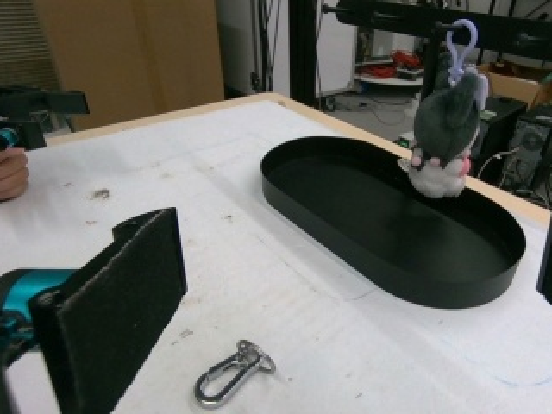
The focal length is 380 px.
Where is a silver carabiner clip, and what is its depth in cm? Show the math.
Location: (250, 359)
Opposite edges: (196, 395), (262, 352)
Apparent size = √((262 − 196)² + (395 − 352)²) = 79 px
Actual size ≈ 4.7 cm
Distance from the camera = focal length × actual size ÷ apparent size = 380 × 4.7 ÷ 79 = 22.6 cm
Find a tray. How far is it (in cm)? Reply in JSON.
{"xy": [435, 249], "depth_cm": 35.1}
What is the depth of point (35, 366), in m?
0.243
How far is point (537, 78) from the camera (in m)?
2.301
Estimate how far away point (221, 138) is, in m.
0.551
